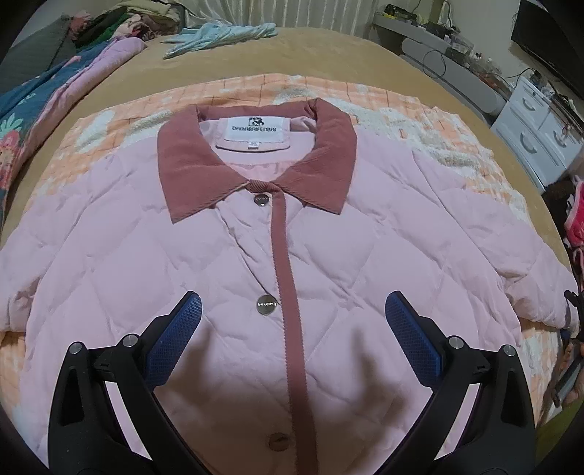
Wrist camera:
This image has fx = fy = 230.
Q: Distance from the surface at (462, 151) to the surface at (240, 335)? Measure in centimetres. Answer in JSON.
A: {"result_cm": 46.0}
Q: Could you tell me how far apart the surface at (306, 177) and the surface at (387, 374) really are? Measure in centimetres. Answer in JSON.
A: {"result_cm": 17.9}
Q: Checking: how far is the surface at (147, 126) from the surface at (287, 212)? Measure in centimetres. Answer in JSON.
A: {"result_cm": 28.4}
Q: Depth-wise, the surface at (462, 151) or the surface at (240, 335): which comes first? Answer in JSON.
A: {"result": "surface at (240, 335)"}
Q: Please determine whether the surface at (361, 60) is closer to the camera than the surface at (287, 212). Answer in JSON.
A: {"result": false}
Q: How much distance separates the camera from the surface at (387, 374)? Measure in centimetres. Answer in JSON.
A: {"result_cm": 12.3}
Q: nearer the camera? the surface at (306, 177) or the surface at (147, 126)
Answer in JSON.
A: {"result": "surface at (306, 177)"}
